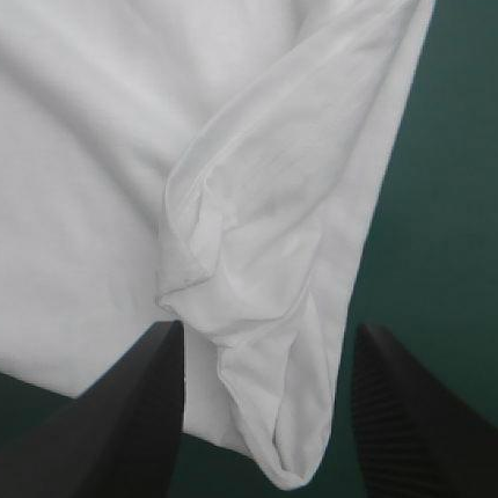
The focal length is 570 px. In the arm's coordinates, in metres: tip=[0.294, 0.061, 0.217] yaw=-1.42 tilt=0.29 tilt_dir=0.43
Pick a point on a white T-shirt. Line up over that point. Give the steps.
White T-shirt: at (136, 145)
Going straight down, the gripper lands at: (287, 261)
Error right in the image ≈ -0.069 m
Error up in the image ≈ 0.050 m
Image right, in the arm's axes = (cos(yaw), sin(yaw)) = (cos(-1.42), sin(-1.42)) = (0.150, -0.989)
Image up, in the arm's axes = (-sin(yaw), cos(yaw)) = (0.989, 0.150)
Move = error right · image right + error up · image up = -0.069 · (0.150, -0.989) + 0.050 · (0.989, 0.150) = (0.039, 0.076) m
Target = tip + move = (0.294, 0.061) + (0.039, 0.076) = (0.333, 0.137) m
Distance to move = √(0.039² + 0.076²) = 0.085 m
Lined up already (within 0.02 m)? 0.085 ≥ 0.02, so no
